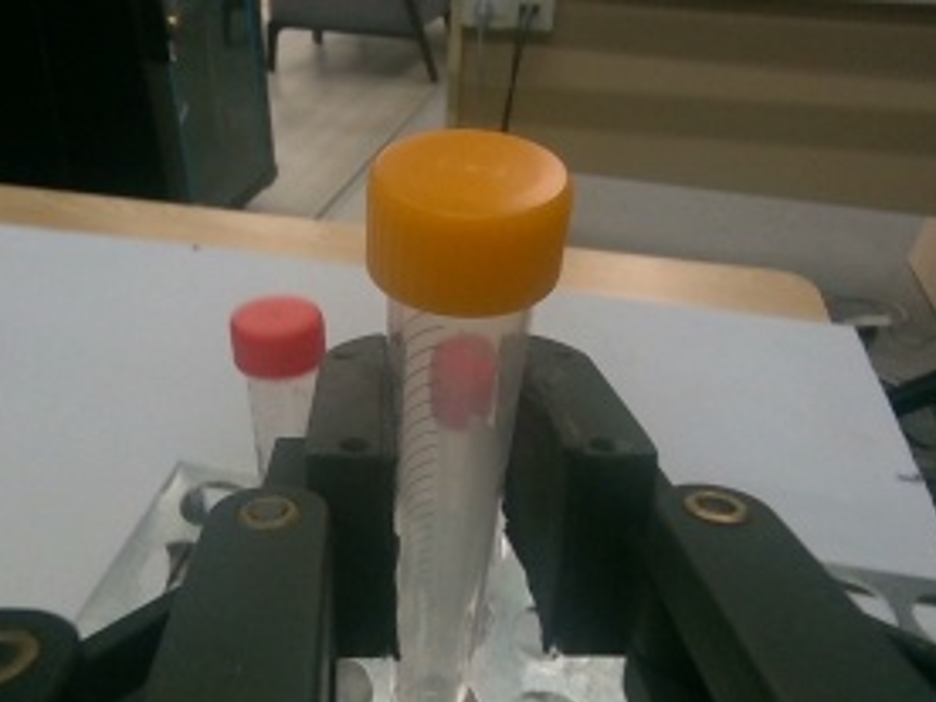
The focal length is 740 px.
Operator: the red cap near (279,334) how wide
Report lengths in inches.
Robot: 0.8 inches
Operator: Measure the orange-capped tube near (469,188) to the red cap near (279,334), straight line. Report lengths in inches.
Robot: 3.9 inches
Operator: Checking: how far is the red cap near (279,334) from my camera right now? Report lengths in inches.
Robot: 6.2 inches
